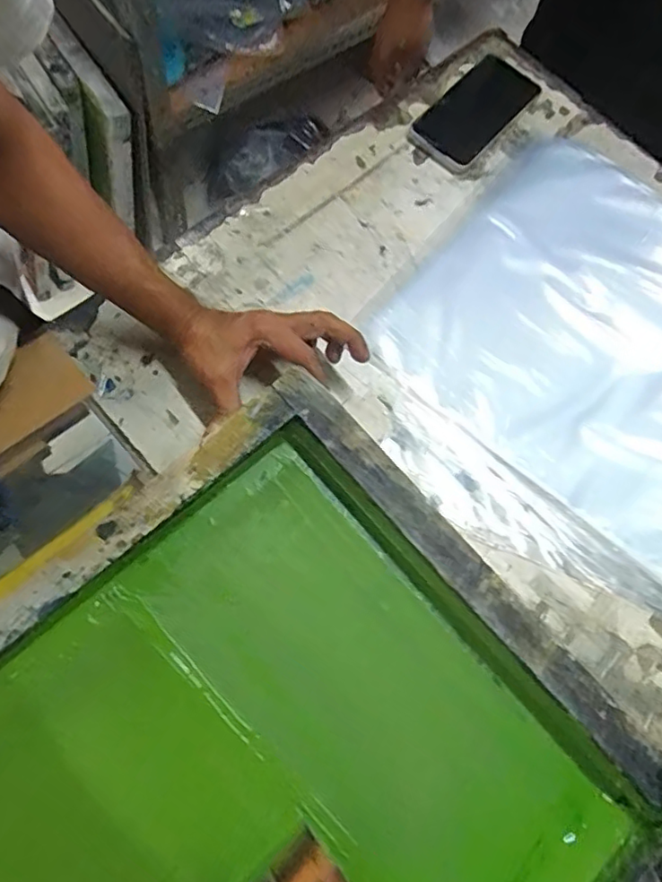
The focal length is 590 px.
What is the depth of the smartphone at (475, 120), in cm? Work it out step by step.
Edge pixels: (515, 68), (430, 156)
Physical size across the line of sight ≈ 13.9 cm
Size in the image = √((515 − 430)² + (156 − 68)²) = 122 px
Depth = focal length × physical size / size in the image = 590 × 13.9 / 122 = 67.2 cm
